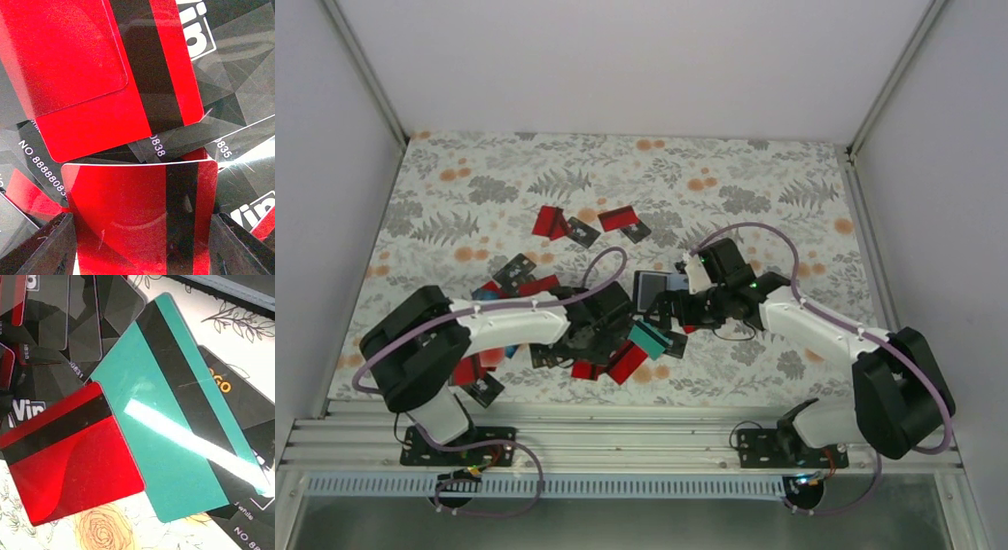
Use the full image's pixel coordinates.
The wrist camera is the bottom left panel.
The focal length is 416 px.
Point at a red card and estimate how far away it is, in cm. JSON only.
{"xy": [71, 455], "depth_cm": 20.8}
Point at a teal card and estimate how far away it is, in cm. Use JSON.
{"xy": [178, 407], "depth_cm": 17.0}
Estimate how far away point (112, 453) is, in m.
0.192
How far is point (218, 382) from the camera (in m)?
0.159
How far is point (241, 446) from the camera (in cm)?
15.6
